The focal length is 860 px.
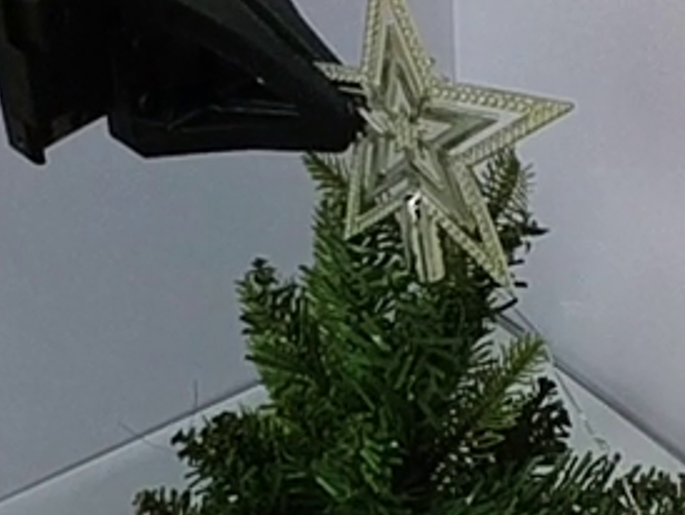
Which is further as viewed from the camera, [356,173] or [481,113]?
[356,173]

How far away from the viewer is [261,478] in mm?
275

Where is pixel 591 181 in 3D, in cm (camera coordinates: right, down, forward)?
(21.0, -6.7, 70.9)

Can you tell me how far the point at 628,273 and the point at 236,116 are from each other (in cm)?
53.3

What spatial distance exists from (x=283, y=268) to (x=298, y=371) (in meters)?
0.50

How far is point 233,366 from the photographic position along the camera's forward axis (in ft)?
2.65

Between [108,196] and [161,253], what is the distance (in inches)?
2.93

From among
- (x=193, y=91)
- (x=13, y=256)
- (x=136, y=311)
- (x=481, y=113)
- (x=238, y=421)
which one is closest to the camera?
(x=481, y=113)

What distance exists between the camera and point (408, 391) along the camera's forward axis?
25.7 centimetres

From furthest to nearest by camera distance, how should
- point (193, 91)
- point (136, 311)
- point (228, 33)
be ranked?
point (136, 311)
point (193, 91)
point (228, 33)

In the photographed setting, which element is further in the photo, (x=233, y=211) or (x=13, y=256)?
(x=233, y=211)

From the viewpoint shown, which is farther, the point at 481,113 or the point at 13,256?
the point at 13,256

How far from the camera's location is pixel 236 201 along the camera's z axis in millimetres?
742

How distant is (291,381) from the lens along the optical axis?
0.30 m

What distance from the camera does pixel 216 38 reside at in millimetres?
228

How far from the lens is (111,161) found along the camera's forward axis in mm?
665

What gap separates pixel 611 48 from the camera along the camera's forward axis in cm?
64.0

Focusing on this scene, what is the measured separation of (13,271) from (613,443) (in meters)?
0.53

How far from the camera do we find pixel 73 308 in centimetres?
69.7

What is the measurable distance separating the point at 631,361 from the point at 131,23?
0.61m

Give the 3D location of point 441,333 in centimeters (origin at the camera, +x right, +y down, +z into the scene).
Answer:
(3.0, 2.3, 26.1)

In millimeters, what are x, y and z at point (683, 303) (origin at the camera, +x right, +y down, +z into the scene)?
(276, 33, 659)

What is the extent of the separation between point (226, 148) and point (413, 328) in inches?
3.08
